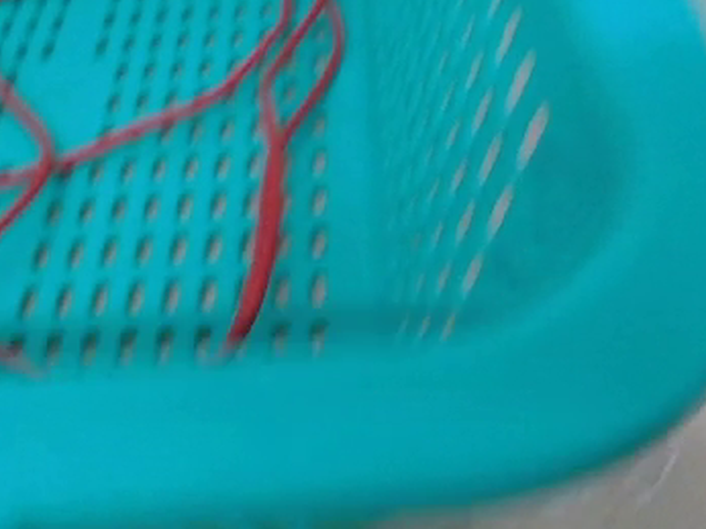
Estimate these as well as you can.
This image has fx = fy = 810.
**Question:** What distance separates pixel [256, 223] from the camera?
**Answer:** 20.9 cm

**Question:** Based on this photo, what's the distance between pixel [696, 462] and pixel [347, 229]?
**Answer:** 9.6 cm

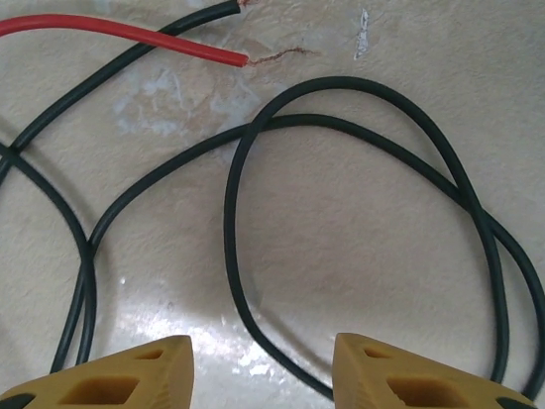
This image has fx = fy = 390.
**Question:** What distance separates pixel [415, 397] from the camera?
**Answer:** 7.4 cm

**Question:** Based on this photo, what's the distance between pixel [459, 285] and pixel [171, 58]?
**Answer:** 10.3 cm

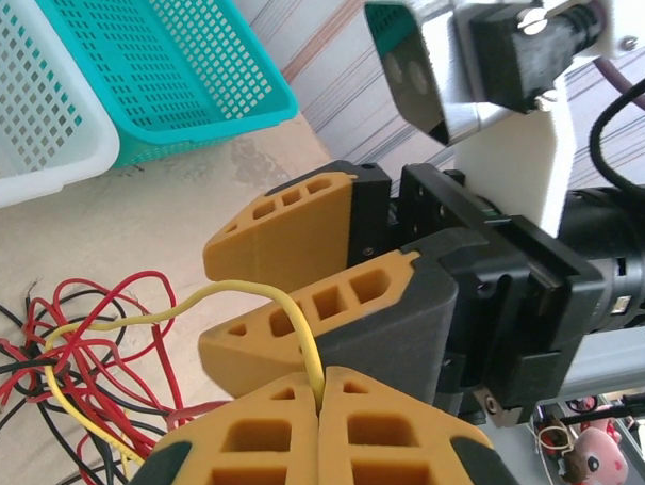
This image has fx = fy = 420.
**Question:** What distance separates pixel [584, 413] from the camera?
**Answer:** 86.2 cm

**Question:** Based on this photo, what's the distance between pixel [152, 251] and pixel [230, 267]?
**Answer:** 28.5 cm

